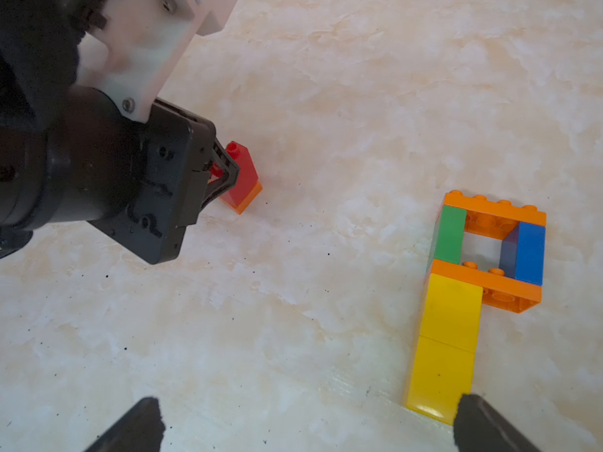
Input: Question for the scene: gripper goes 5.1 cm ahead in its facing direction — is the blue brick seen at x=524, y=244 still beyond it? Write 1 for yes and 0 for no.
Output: 1
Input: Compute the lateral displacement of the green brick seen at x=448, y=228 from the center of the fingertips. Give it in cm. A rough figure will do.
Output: right 10
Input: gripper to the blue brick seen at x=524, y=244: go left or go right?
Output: right
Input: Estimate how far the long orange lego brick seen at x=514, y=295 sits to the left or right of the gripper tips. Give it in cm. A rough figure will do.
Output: right 13
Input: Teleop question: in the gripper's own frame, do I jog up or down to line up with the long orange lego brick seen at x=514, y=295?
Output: down
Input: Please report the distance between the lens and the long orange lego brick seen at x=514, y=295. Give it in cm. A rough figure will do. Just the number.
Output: 20
